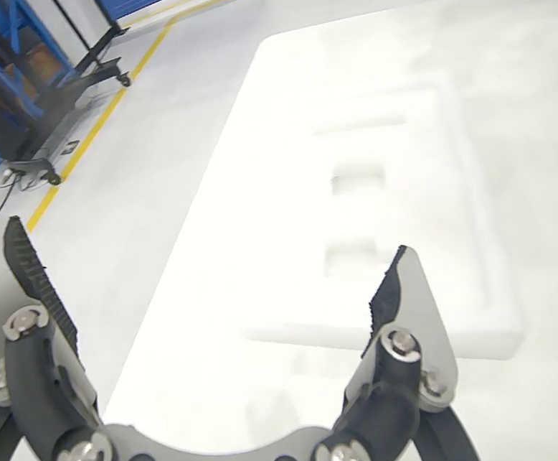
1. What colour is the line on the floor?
The line on the floor is yellow.
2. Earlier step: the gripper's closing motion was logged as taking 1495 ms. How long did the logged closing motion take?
1495 ms
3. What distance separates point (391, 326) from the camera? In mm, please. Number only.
93
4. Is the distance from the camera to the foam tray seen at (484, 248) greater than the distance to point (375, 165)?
No
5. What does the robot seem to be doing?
It seems to be positioning its open gripper over a moulded piece on a table.
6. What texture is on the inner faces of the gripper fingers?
Ridged, with small grooves
